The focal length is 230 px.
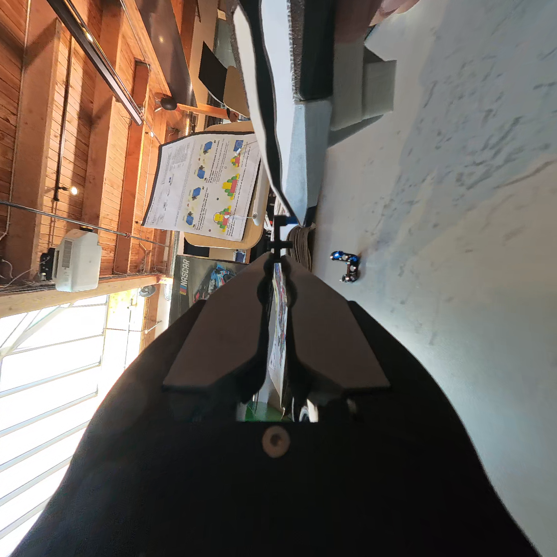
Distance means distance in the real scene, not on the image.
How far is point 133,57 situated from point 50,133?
3191 mm

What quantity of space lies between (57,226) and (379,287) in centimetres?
472.8

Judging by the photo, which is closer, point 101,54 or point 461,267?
point 461,267

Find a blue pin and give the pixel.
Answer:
(290, 220)

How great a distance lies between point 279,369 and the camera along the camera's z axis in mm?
387

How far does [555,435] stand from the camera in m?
0.069

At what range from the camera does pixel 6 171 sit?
8.730 feet

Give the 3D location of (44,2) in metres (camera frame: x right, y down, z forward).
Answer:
(-2.701, -3.190, 2.701)

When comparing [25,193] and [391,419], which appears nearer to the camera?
[391,419]

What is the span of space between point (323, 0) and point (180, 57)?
7.010 meters

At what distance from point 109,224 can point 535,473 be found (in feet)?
19.671

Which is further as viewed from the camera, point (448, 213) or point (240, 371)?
point (448, 213)

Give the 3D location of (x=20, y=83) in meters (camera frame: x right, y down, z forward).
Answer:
(-2.971, -2.242, 2.694)

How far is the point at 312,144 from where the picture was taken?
0.102 m

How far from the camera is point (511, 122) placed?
9.3 cm

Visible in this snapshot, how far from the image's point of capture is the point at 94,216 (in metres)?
4.016

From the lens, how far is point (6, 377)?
3592mm

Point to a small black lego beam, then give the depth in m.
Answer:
[276,241], 0.141 m

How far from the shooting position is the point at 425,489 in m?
0.043
